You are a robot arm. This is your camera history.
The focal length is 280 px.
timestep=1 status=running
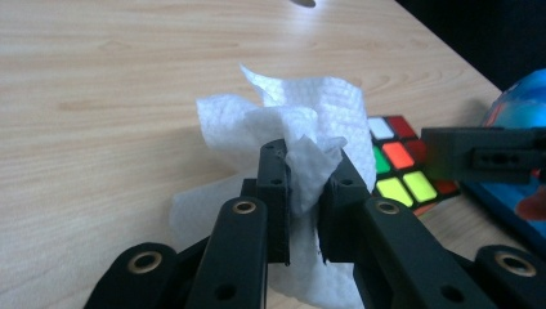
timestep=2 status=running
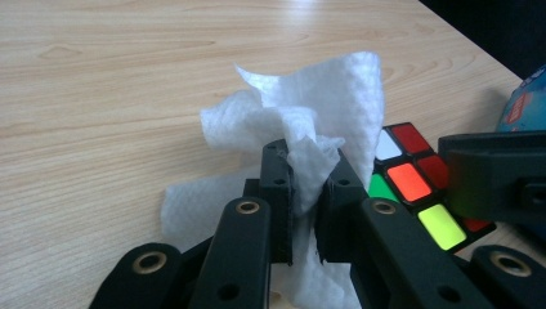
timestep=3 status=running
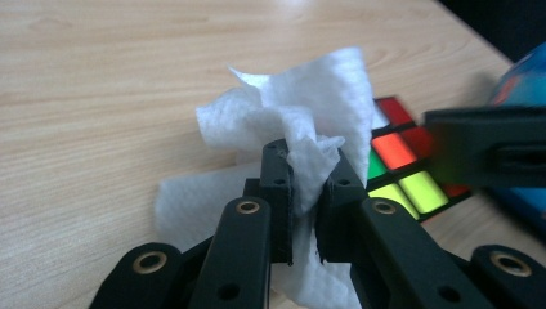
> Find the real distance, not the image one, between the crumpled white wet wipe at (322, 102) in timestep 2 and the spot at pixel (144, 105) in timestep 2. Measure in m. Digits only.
0.122
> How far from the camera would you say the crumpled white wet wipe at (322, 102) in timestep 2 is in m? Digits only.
0.086
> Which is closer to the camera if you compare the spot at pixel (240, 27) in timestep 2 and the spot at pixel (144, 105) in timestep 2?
spot at pixel (144, 105) in timestep 2
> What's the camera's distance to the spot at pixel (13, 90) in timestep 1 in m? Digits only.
0.157
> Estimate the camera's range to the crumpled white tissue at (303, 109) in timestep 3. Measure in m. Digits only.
0.085
